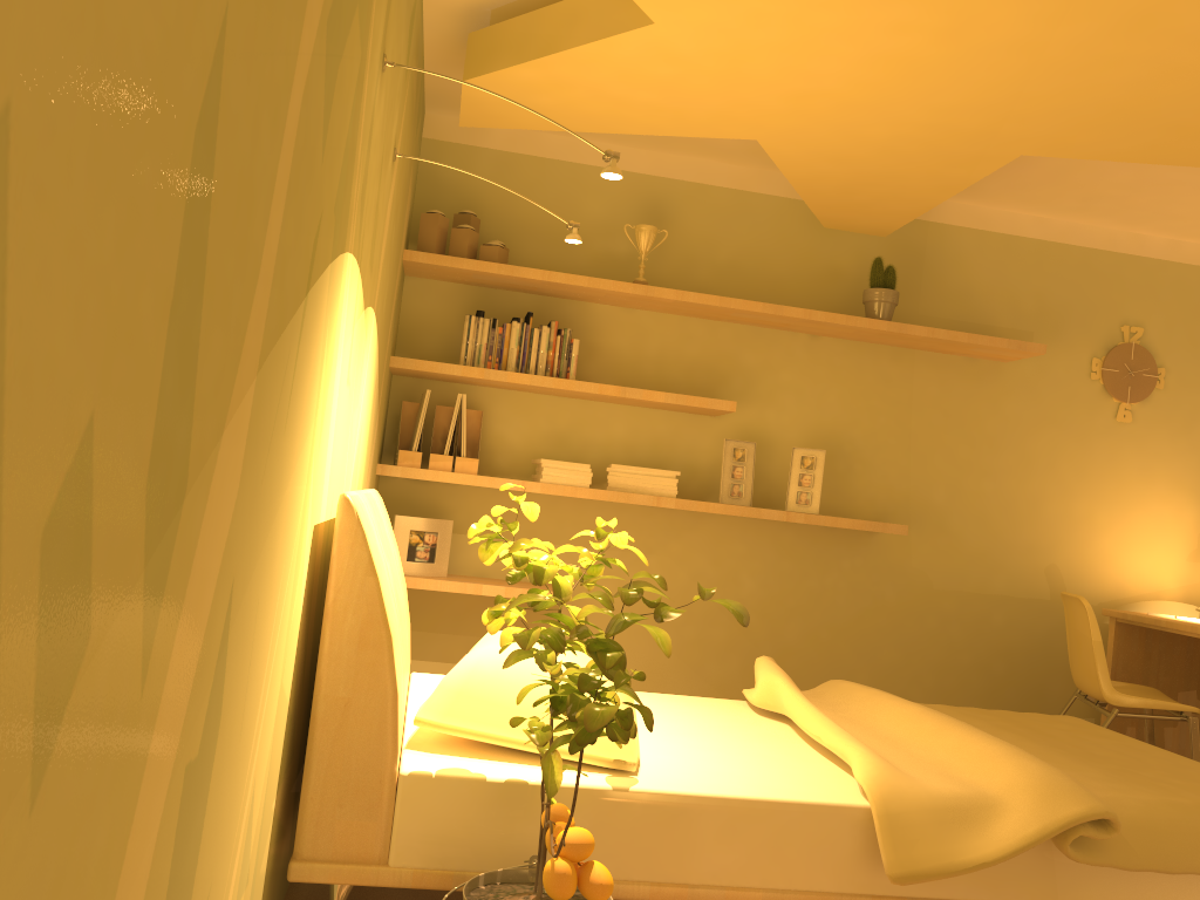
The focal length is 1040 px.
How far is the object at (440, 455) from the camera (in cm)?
399.5
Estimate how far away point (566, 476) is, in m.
4.067
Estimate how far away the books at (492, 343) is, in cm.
403.5
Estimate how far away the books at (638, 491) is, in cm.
411.5
